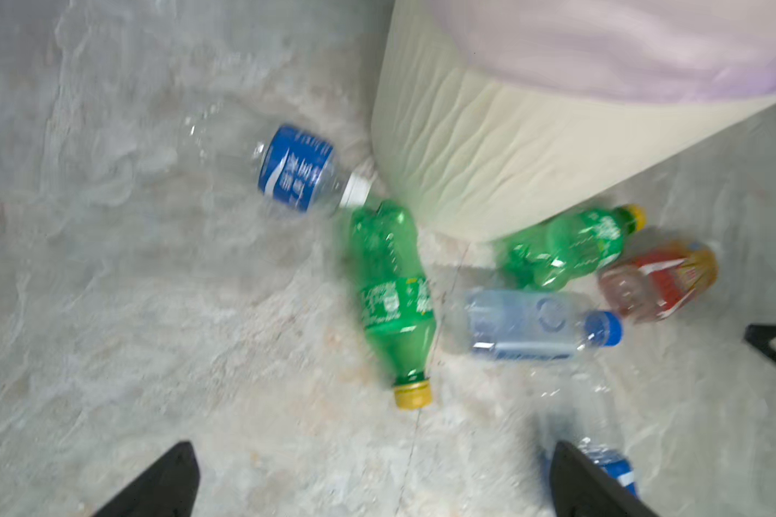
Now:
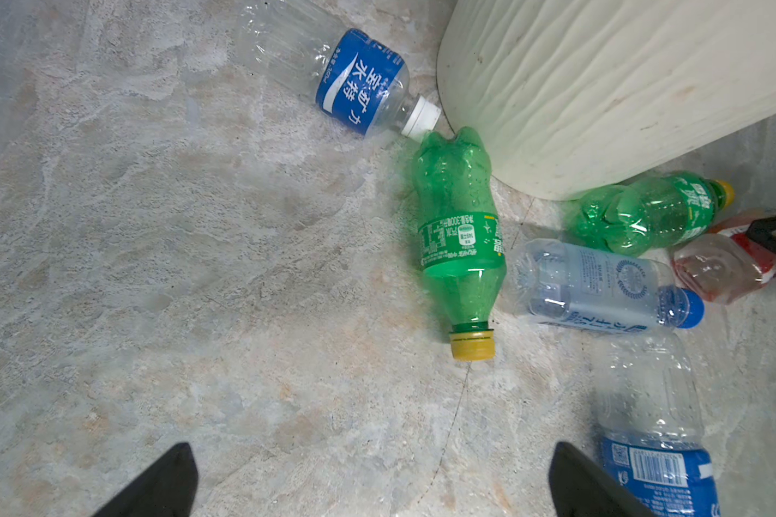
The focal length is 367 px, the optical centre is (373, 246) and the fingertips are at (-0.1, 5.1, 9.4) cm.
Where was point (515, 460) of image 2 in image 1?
[468, 488]
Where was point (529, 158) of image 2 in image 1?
[453, 215]
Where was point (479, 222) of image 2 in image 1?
[402, 287]
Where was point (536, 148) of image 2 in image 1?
[456, 209]
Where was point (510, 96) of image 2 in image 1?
[425, 171]
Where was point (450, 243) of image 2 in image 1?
[378, 309]
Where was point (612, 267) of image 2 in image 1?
[532, 307]
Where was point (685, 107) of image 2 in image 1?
[558, 182]
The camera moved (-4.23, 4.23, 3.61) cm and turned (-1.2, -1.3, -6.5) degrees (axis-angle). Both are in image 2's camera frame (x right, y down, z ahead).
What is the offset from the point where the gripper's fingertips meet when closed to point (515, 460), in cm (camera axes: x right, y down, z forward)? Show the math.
Same point in image 1: (468, 488)
Lens distortion: small
Corrected for the turn = (468, 488) rotated by (1.2, 1.3, 6.5) degrees = (448, 488)
Shift in x = 448 - 515 = -67 px
Pixels from centre = 448 - 373 = 75 px
Depth = (focal length * move right - pixels from centre * move ahead) / shift = (367 * (-4.23) - 75 * 3.61) / (-67) = (-1552.41 - 270.75) / (-67) = -1823.16 / (-67) = 27.2 cm
Right of the camera: about 10.6 cm
Down from the camera: about 14.9 cm
From the fingertips = (right, down, depth) - fingertips = (10.6, 14.9, 27.2) - (-0.1, 5.1, 9.4) = (10.7, 9.8, 17.8) cm
If I closed now, would that point be between the fingertips? no
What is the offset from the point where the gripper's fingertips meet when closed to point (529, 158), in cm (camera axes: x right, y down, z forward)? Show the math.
Same point in image 1: (453, 215)
Lens distortion: small
Corrected for the turn = (453, 215) rotated by (1.2, 1.3, 6.5) degrees = (465, 217)
Shift in x = 465 - 529 = -64 px
Pixels from centre = 465 - 373 = 92 px
Depth = (focal length * move right - pixels from centre * move ahead) / shift = (367 * (-4.23) - 92 * 3.61) / (-64) = (-1552.41 - 332.12) / (-64) = -1884.53 / (-64) = 29.4 cm
Right of the camera: about 12.6 cm
Down from the camera: about -6.6 cm
From the fingertips = (right, down, depth) - fingertips = (12.6, -6.6, 29.4) - (-0.1, 5.1, 9.4) = (12.7, -11.7, 20.0) cm
If I closed now, would that point be between the fingertips? no
